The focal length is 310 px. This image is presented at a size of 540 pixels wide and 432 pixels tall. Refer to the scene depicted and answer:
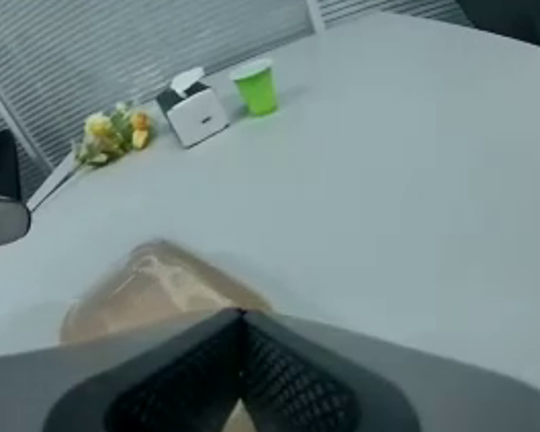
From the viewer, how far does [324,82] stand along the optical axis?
1.628 ft

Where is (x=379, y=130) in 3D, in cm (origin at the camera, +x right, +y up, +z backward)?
(12.8, 9.6, -33.9)

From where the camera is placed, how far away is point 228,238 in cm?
29.6

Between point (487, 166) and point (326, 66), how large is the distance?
40.8 cm

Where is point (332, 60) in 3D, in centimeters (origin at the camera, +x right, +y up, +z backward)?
(13.3, 31.3, -57.3)

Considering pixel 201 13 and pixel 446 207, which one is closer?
pixel 446 207

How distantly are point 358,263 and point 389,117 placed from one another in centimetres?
20.9

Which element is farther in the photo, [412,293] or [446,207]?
[446,207]

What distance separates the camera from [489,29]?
578 millimetres

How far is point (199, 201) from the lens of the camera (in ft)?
1.18

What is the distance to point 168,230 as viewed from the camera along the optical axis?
0.34 m

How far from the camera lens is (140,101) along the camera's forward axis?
88.1 centimetres

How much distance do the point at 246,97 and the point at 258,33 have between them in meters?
0.48

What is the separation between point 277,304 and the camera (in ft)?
0.75

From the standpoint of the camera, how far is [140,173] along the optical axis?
479 millimetres

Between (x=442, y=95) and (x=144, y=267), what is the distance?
386 millimetres

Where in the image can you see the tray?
(131, 291)

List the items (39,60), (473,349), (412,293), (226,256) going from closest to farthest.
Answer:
(473,349) → (412,293) → (226,256) → (39,60)
